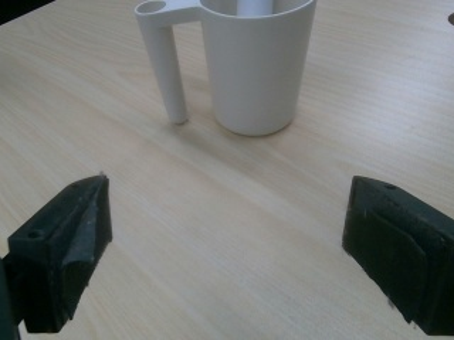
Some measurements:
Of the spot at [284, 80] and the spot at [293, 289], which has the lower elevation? The spot at [293, 289].
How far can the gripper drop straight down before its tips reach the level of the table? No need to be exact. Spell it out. Nine centimetres.
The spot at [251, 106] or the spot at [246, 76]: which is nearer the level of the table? The spot at [251, 106].
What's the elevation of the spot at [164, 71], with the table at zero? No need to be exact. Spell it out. Six centimetres.
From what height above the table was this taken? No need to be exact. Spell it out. Eighteen centimetres.
